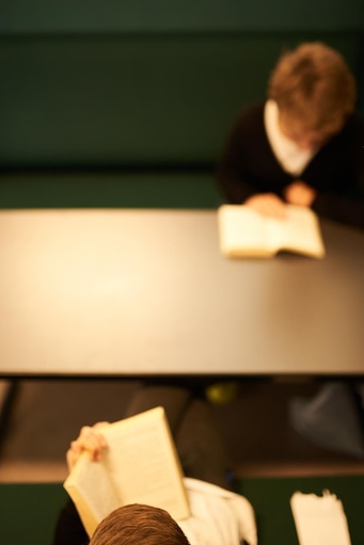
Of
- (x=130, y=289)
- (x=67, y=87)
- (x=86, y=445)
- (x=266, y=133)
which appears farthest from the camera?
(x=67, y=87)

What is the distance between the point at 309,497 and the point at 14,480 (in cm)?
104

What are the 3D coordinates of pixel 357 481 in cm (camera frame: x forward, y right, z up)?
(151, 42, -51)

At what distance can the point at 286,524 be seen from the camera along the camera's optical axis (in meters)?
1.42

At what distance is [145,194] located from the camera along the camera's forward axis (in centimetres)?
251

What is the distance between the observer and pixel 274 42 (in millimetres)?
2480

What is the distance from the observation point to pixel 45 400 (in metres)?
2.31

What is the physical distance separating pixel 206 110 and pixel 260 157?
1.73 ft

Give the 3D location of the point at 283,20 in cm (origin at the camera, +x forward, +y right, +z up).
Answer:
(245, 40, 100)

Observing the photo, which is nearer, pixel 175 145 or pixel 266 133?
pixel 266 133

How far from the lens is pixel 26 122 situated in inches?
100

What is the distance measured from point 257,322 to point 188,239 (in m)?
0.39

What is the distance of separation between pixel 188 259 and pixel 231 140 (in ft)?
2.14

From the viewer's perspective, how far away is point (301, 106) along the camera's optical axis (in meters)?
1.81

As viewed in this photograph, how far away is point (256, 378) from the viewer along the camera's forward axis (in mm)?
1435

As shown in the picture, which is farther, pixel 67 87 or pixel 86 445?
pixel 67 87

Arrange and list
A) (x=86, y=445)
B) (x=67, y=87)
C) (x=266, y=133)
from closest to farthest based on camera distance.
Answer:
1. (x=86, y=445)
2. (x=266, y=133)
3. (x=67, y=87)

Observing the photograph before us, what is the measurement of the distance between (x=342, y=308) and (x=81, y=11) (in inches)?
61.7

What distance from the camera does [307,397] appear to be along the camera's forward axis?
7.78 feet

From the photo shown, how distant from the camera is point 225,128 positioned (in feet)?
8.60

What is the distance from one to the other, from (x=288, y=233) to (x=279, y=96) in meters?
0.43

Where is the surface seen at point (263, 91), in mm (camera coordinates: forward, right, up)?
(2565, 337, 755)

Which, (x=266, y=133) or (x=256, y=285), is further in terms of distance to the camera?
(x=266, y=133)
